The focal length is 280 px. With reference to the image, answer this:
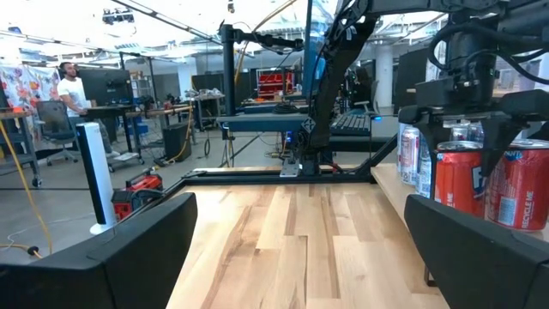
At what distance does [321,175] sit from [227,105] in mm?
681

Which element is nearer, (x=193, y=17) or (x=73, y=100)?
(x=73, y=100)

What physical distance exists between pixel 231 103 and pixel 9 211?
308.5cm

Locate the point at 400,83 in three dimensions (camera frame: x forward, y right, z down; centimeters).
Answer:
(413.0, 184.0, -110.4)

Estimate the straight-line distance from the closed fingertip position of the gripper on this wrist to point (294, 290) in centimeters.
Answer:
30.6

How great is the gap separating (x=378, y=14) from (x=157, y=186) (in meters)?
2.491

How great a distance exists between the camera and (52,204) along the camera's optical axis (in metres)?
2.973

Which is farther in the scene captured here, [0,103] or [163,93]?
[163,93]

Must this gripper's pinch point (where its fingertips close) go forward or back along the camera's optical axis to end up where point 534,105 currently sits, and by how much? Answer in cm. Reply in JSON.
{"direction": "forward", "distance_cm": 19.0}

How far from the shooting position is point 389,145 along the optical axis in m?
0.745

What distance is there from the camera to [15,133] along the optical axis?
3492 millimetres

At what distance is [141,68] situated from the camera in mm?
5096

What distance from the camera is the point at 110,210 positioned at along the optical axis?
2431 millimetres

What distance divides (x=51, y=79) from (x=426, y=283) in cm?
603.5

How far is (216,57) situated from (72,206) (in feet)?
11.235

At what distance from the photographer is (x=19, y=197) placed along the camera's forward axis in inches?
126.61

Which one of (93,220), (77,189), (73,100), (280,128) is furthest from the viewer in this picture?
(73,100)

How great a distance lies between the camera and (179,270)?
0.304 ft

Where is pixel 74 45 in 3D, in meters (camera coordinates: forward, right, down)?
(4.845, -3.579, -1.985)

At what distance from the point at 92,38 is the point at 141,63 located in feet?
2.933

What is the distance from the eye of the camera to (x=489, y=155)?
0.350m

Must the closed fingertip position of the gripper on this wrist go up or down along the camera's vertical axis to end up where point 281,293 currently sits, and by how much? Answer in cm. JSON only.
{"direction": "down", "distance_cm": 16.1}

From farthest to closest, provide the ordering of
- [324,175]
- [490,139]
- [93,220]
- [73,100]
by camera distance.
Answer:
[73,100] > [93,220] > [324,175] > [490,139]

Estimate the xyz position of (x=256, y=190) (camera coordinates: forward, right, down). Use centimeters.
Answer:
(73.8, -5.6, 8.9)

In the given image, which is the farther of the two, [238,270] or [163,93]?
[163,93]

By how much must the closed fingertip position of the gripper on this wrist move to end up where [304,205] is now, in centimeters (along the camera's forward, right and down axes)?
(52.3, 5.2, 9.0)

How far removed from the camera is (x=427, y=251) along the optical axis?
0.094 meters
